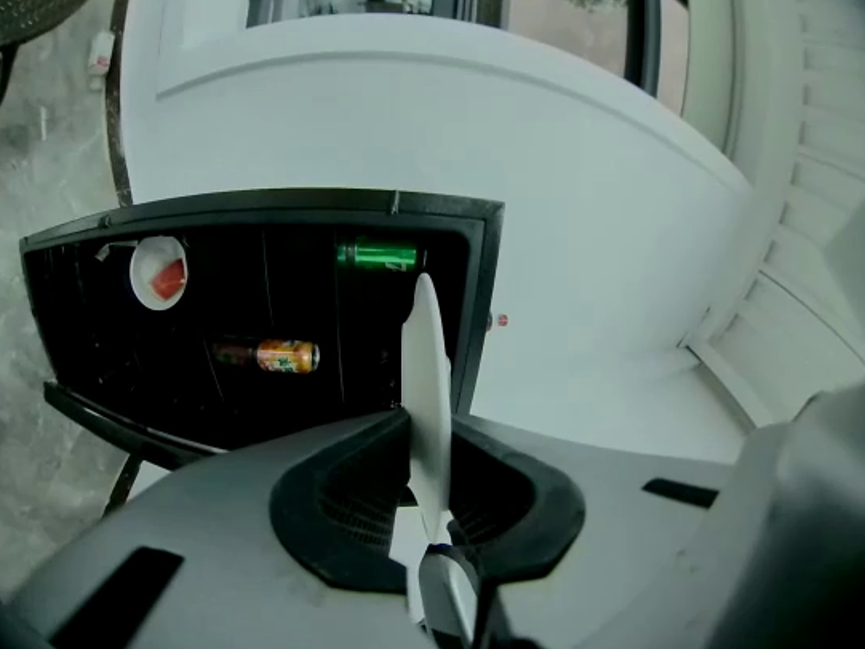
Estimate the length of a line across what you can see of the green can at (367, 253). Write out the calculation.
Physical span ~ 13.1 cm
Edges: (337, 251), (422, 258)
Apparent span = sqrt((422 - 337)**2 + (258 - 251)**2) = 85 px
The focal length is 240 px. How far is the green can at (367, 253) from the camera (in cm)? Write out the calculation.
Distance = focal length * physical span / apparent span = 240 * 13.1 / 85 = 37.0 cm
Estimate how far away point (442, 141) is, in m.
0.49
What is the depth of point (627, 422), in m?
0.72
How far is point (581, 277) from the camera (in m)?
0.68
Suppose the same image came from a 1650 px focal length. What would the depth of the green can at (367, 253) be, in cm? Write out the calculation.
Distance = focal length * physical span / apparent span = 1650 * 13.1 / 85 = 254.3 cm
